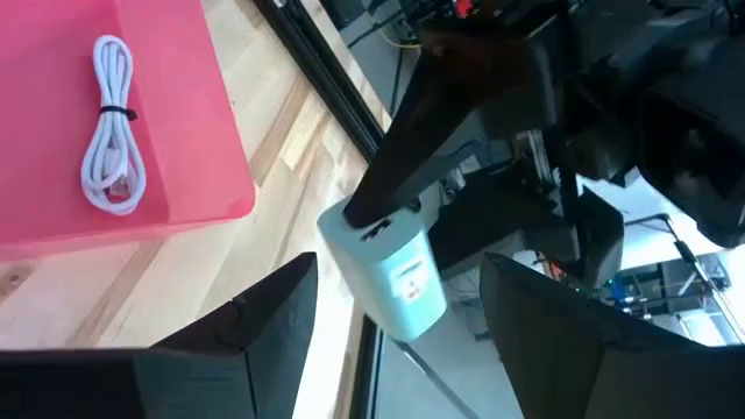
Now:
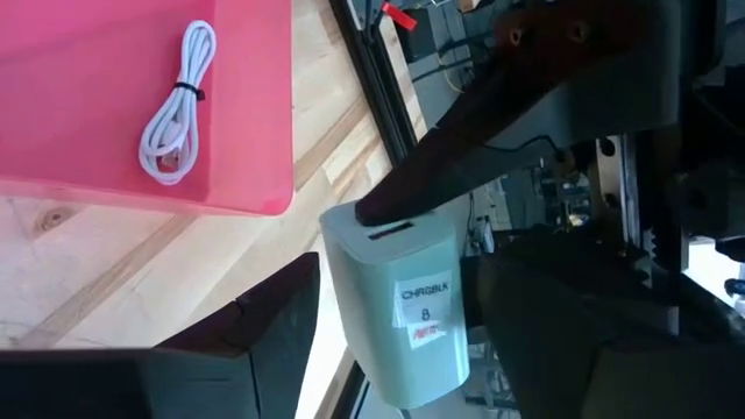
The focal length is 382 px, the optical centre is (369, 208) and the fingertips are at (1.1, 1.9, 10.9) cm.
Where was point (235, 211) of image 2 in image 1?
[202, 222]
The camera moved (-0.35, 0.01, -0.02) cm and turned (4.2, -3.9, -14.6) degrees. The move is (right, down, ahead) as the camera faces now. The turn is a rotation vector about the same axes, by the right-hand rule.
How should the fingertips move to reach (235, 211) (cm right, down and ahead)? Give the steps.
In image 1: (202, 222)
Lens distortion: small
Without the rotation = (202, 222) rotated by (-4.2, 3.9, 14.6) degrees = (230, 211)
Shift in x = 230 - 235 = -5 px, too small to triangulate
Depth by eye: about 22.7 cm
Right of the camera = (x - centre x) * depth / focal length = (235 - 369) * 22.7 / 382 = -8.0 cm
Down from the camera = (y - centre y) * depth / focal length = (211 - 208) * 22.7 / 382 = 0.2 cm
From the fingertips = (right, down, depth) - fingertips = (-8.0, 0.2, 22.7) - (1.1, 1.9, 10.9) = (-9.1, -1.7, 11.8) cm
Between the fingers? no
